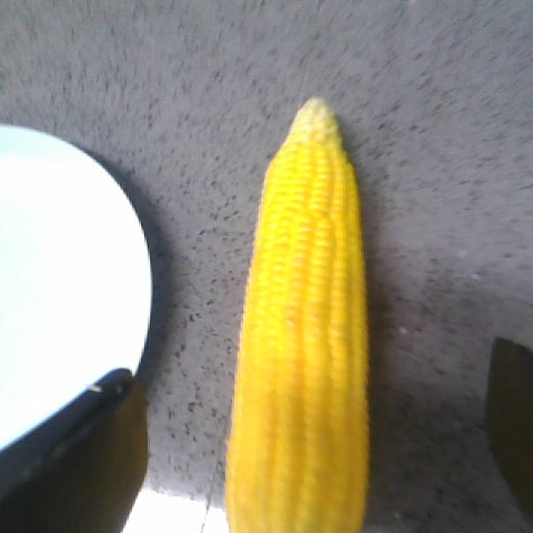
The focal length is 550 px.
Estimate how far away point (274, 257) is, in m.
0.209
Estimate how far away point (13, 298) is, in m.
0.254
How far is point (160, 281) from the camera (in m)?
0.255
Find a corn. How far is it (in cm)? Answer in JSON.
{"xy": [297, 461], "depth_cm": 18.0}
